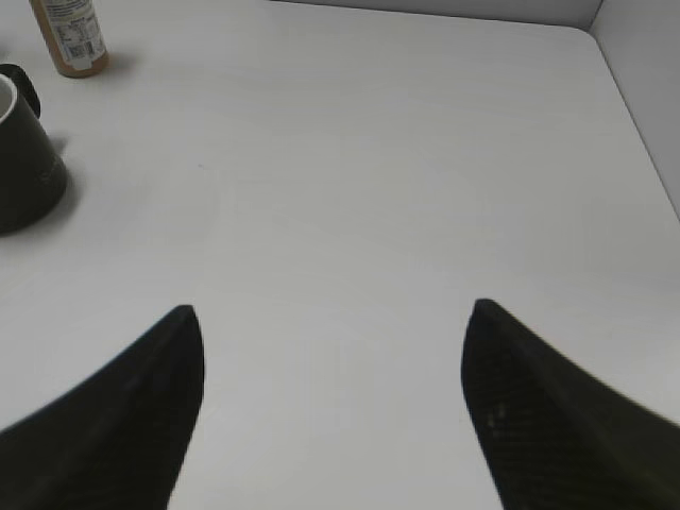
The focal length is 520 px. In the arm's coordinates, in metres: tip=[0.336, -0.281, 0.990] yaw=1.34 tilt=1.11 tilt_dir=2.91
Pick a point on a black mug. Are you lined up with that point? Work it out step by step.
Black mug: at (32, 167)
Spot straight below the gripper: below the image
Error right in the image ~ -0.209 m
Error up in the image ~ 0.220 m
Image right, in the arm's axes = (cos(yaw), sin(yaw)) = (cos(1.34), sin(1.34)) = (0.229, 0.973)
Image up, in the arm's axes = (-sin(yaw), cos(yaw)) = (-0.973, 0.229)
Move = error right * image right + error up * image up = -0.209 * (0.229, 0.973) + 0.220 * (-0.973, 0.229) = (-0.262, -0.153) m
Goal = tip + move = (0.336, -0.281) + (-0.262, -0.153) = (0.074, -0.434) m
Length of the move = sqrt((-0.262)**2 + (-0.153)**2) = 0.303 m
Lined up (within 0.02 m)? 0.303 >= 0.02, so no
